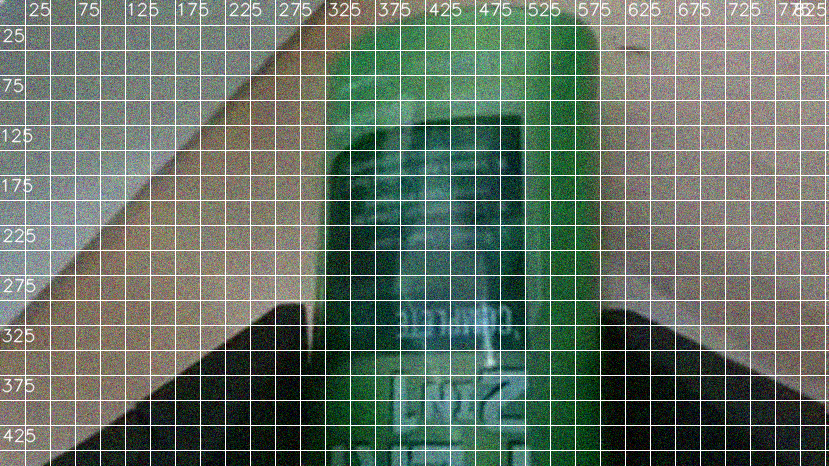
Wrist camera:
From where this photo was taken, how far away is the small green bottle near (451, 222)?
96 mm

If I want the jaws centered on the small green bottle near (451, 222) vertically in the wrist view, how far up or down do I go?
up by 20 mm

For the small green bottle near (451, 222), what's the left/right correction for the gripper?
left by 2 mm

